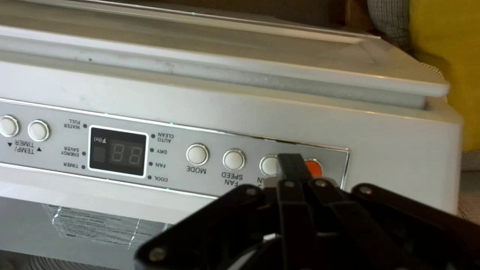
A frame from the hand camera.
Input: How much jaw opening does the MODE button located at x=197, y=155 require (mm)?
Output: 16 millimetres.
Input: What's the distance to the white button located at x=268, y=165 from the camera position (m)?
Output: 0.190 metres.
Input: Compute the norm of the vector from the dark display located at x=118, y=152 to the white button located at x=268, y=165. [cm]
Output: 10.6 centimetres.
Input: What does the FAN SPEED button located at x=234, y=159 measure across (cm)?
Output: 1.6 centimetres.
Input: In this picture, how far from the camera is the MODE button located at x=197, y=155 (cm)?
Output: 19.1 centimetres.
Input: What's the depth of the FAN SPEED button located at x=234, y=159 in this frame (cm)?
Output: 19.0 centimetres.
